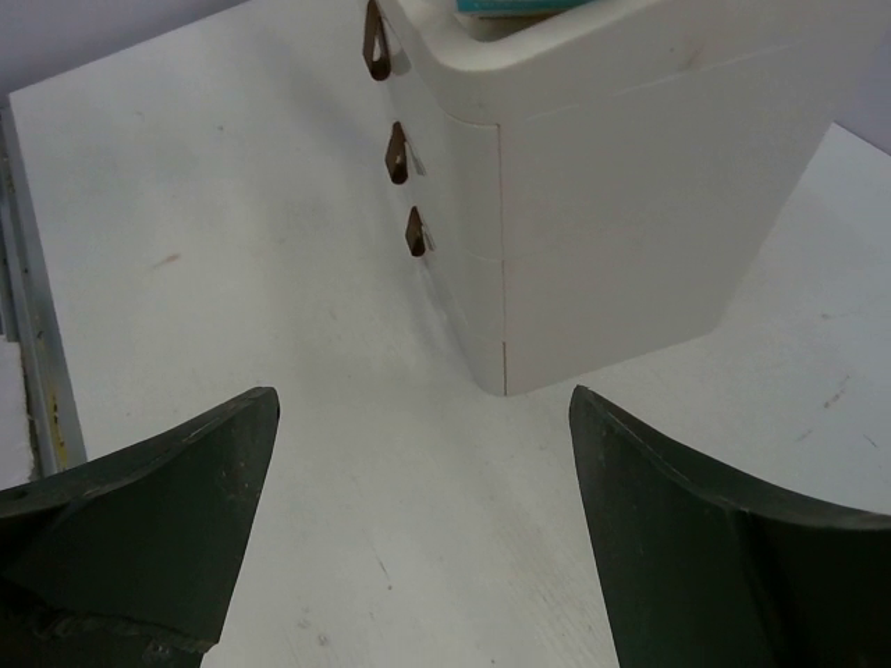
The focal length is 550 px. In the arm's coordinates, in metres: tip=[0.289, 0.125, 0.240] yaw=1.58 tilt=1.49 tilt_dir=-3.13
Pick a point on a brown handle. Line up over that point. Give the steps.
Brown handle: at (397, 156)
Spot straight below the gripper: (462, 574)
Gap right in the image ≈ -0.033 m
Gap up in the image ≈ 0.227 m
Image right, in the arm's axes = (cos(yaw), sin(yaw)) = (cos(1.58), sin(1.58)) = (-0.009, 1.000)
Image up, in the arm's axes = (-sin(yaw), cos(yaw)) = (-1.000, -0.009)
Move = gap right × image right + gap up × image up = -0.033 × (-0.009, 1.000) + 0.227 × (-1.000, -0.009) = (-0.227, -0.035) m
Target = tip + move = (0.289, 0.125) + (-0.227, -0.035) = (0.062, 0.090) m
Length of the move = √((-0.227)² + (-0.035)²) = 0.230 m
Lined up already (within 0.02 m)? 0.230 ≥ 0.02, so no
